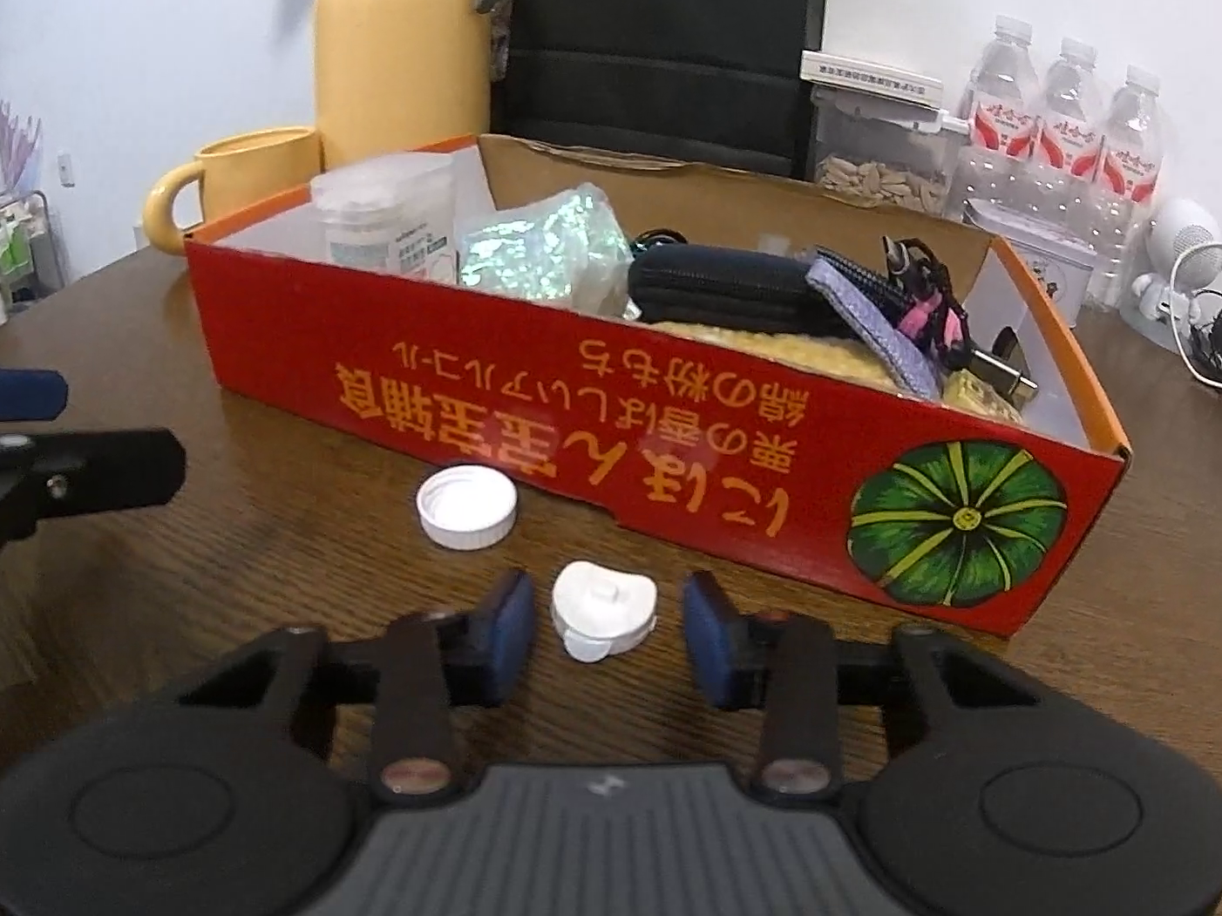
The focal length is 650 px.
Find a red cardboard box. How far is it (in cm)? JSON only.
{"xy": [947, 513], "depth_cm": 14.8}
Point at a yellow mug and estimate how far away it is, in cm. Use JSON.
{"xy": [236, 172], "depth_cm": 35.9}
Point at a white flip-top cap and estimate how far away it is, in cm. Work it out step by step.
Position in the image: (604, 612)
Edges: (552, 611), (655, 611)
Apparent size = 655 - 552 = 103 px
True size ~ 2.6 cm
Distance from the camera = focal length * true size / apparent size = 650 * 2.6 / 103 = 16.4 cm
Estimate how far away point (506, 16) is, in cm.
46.9
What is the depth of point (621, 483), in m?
0.18
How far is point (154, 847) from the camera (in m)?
0.04
